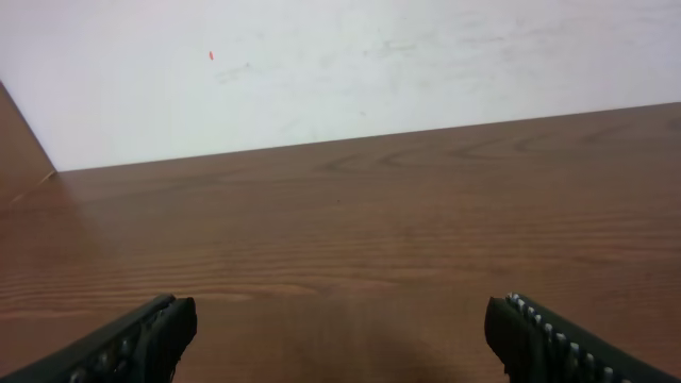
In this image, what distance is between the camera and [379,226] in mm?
396

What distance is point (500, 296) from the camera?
0.968ft

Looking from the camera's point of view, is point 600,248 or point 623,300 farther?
point 600,248

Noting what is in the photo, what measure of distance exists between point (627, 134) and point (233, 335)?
605 mm

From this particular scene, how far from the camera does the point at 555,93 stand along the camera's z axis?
583mm

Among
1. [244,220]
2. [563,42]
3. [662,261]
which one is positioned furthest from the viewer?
[563,42]

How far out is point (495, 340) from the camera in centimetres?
9.7

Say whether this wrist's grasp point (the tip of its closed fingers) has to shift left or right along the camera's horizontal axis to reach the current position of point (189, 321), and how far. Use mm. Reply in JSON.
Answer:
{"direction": "left", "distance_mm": 44}

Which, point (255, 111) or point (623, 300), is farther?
point (255, 111)

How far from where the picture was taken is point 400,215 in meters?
0.410

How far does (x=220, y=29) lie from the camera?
53.3cm

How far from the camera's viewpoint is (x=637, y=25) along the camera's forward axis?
532 millimetres

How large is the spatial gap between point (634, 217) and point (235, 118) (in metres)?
0.570

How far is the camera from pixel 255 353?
274mm

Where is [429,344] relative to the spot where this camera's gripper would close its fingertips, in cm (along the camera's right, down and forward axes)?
(6.7, 8.3, 16.9)

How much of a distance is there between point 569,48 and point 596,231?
352 millimetres

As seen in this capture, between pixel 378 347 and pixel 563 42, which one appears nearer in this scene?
pixel 378 347

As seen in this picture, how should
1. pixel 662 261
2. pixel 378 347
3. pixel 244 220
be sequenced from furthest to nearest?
1. pixel 244 220
2. pixel 662 261
3. pixel 378 347

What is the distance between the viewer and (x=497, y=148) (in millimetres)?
525

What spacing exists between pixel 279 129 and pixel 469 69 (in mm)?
335

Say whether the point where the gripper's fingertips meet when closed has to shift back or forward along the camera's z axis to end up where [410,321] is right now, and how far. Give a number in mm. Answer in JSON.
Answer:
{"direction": "forward", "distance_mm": 188}

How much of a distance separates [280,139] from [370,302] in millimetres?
392

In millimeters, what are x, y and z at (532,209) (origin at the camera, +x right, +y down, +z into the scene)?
(215, 19, 392)

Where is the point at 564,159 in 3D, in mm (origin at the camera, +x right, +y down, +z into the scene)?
(305, -46, 475)

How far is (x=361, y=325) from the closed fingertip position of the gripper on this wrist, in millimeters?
206

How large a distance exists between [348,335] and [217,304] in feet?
0.425

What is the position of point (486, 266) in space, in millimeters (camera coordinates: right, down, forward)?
(135, 70, 325)
